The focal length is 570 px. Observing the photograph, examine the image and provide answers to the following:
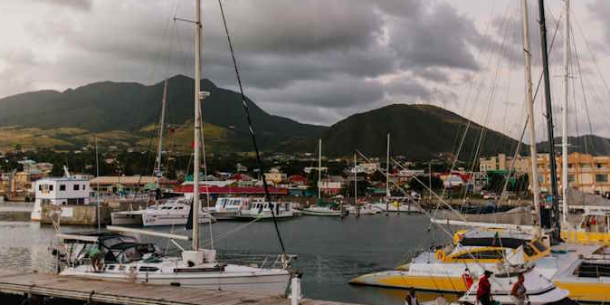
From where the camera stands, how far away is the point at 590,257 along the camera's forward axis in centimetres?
3210

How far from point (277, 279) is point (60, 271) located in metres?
14.0

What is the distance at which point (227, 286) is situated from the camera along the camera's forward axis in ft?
86.1

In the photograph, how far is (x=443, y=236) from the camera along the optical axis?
70812 millimetres

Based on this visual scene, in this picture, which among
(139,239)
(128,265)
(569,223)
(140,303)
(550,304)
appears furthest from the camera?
(139,239)

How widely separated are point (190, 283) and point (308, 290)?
1108cm

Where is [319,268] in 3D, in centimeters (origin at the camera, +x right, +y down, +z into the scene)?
(113, 925, 4596)

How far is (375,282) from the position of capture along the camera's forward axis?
116 feet

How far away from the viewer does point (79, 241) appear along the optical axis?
31.4 m

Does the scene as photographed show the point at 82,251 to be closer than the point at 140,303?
No

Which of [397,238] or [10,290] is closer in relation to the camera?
[10,290]

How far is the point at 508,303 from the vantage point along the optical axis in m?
19.3

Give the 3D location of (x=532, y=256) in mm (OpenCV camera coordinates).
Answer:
(12093, 5530, 30244)

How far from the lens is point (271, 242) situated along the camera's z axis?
67974 mm

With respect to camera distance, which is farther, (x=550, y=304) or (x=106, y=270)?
(x=106, y=270)

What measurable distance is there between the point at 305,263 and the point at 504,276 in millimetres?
29405

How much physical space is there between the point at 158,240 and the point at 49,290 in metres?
42.9

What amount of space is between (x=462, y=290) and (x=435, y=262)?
2.17m

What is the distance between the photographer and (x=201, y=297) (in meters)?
23.7

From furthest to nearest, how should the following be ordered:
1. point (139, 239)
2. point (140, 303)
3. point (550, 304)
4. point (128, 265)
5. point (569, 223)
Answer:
point (139, 239), point (569, 223), point (128, 265), point (140, 303), point (550, 304)

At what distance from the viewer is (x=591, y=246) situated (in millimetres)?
36789

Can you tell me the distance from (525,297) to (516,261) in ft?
35.8

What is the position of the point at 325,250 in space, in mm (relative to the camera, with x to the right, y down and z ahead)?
(2086, 9957, 58603)
